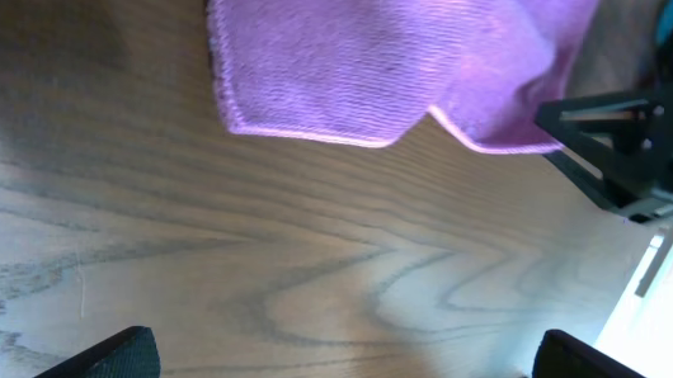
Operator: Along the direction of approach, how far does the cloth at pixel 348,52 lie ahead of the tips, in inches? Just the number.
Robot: 4.4
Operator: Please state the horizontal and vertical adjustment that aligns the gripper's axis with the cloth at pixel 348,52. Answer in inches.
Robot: right 0.1, up 2.1
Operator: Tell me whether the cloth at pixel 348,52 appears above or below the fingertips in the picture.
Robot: above
